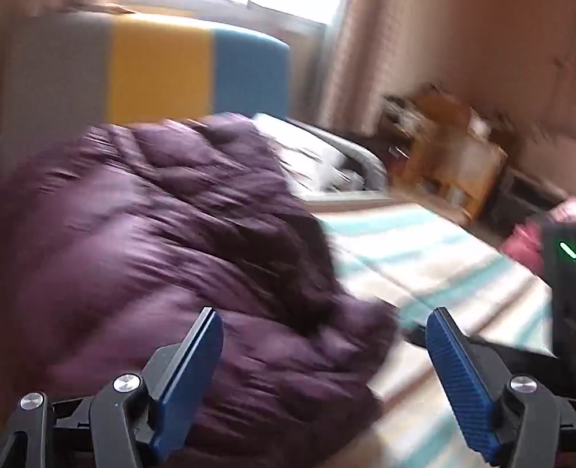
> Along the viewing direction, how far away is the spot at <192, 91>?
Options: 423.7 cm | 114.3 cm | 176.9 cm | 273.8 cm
114.3 cm
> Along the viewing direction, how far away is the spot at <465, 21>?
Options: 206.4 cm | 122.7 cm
206.4 cm
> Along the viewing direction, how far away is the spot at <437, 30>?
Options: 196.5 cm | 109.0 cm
196.5 cm
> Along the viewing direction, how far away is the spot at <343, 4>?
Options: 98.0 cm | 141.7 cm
141.7 cm
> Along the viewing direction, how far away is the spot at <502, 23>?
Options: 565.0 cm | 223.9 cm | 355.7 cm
223.9 cm
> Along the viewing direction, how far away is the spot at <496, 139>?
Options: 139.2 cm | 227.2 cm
227.2 cm
